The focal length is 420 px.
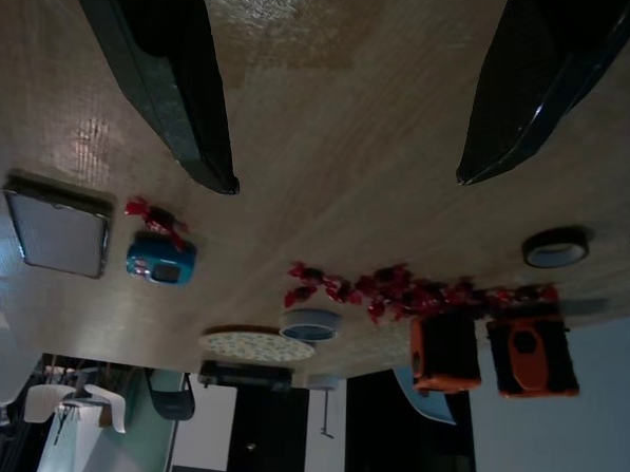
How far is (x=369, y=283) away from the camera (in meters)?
0.42

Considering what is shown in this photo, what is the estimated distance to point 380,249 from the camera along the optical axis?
360 mm

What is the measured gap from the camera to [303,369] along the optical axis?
34.22 inches

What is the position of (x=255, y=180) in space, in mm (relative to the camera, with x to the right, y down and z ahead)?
(-38, -36, 275)

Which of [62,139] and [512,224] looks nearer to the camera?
[62,139]

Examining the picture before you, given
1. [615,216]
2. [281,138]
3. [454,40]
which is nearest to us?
[454,40]

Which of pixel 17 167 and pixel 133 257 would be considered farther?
pixel 133 257

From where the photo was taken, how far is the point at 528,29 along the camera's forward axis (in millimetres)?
76

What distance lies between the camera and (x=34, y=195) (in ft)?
0.96

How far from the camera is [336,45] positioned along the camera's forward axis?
0.599ft

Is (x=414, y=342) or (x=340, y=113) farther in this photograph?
(x=414, y=342)

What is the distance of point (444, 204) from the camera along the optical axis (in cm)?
29.1

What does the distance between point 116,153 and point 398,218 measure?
0.632ft

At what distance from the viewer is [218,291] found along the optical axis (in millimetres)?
475

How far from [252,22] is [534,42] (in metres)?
0.13

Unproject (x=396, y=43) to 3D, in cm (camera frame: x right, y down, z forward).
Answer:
(3.5, -8.2, 18.1)

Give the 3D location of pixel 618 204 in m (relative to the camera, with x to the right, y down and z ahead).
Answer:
(0.204, -0.021, 0.284)

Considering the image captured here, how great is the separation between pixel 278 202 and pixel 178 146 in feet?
0.71

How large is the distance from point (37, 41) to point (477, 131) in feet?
0.63

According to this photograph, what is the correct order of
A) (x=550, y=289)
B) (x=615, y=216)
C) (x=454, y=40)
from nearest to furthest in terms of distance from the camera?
(x=454, y=40) < (x=615, y=216) < (x=550, y=289)

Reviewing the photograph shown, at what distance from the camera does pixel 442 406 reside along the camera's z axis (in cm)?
122.7

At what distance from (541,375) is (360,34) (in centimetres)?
41.6

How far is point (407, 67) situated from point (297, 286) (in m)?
0.30
